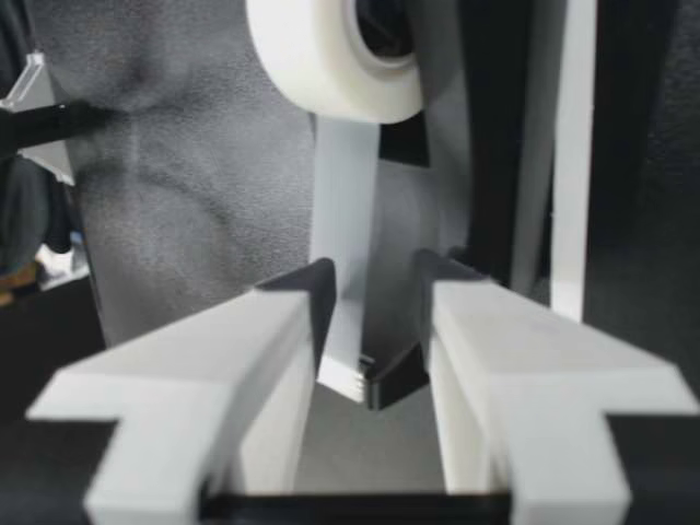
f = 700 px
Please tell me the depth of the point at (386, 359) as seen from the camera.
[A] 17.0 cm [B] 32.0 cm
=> [A]
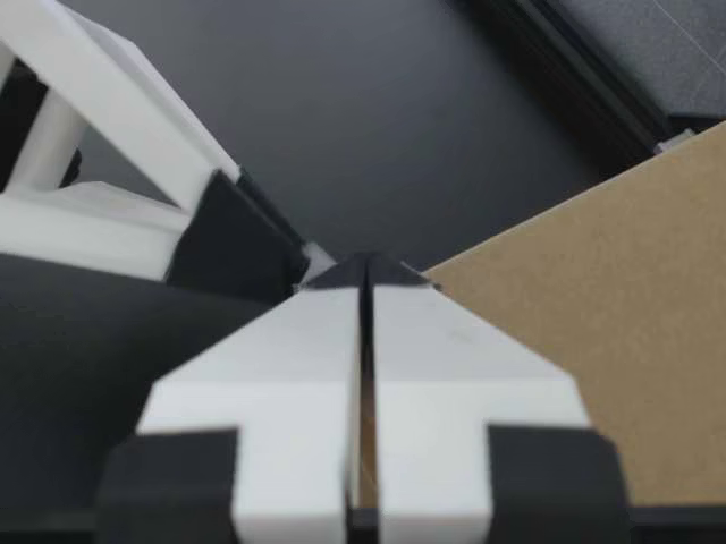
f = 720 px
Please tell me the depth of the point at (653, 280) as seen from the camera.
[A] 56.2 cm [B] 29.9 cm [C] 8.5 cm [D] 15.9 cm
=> [D]
